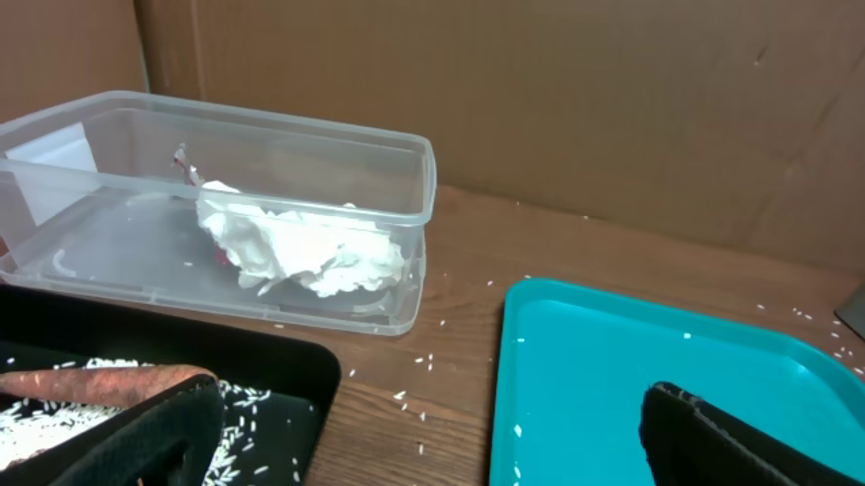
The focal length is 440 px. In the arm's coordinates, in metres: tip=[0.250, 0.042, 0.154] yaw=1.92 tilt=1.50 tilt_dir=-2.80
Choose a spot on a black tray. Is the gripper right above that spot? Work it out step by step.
Black tray: at (58, 328)
Spot straight below the gripper: below the picture
Offset right in the picture ≈ -0.215 m
Offset up in the picture ≈ 0.144 m
Picture right, in the arm's axes = (cos(yaw), sin(yaw)) = (cos(1.92), sin(1.92)) = (-0.342, 0.940)
Picture up, in the arm's axes = (-sin(yaw), cos(yaw)) = (-0.940, -0.342)
Move = offset right × picture right + offset up × picture up = -0.215 × (-0.342, 0.940) + 0.144 × (-0.940, -0.342) = (-0.062, -0.251) m
Goal = tip + move = (0.250, 0.042) + (-0.062, -0.251) = (0.188, -0.209) m
Distance to move = √((-0.062)² + (-0.251)²) = 0.259 m
Lined up (within 0.02 m)? 0.259 ≥ 0.02, so no
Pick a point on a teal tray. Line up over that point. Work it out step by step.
Teal tray: at (596, 343)
Spot straight below the gripper: below the picture
Offset right in the picture ≈ 0.169 m
Offset up in the picture ≈ 0.215 m
Picture right, in the arm's axes = (cos(yaw), sin(yaw)) = (cos(1.92), sin(1.92)) = (-0.342, 0.940)
Picture up, in the arm's axes = (-sin(yaw), cos(yaw)) = (-0.940, -0.342)
Move = offset right × picture right + offset up × picture up = 0.169 × (-0.342, 0.940) + 0.215 × (-0.940, -0.342) = (-0.260, 0.085) m
Goal = tip + move = (0.250, 0.042) + (-0.260, 0.085) = (-0.010, 0.127) m
Distance to move = √((-0.260)² + 0.085²) = 0.274 m
Lined up before moving (within 0.02 m)? 0.274 ≥ 0.02, so no
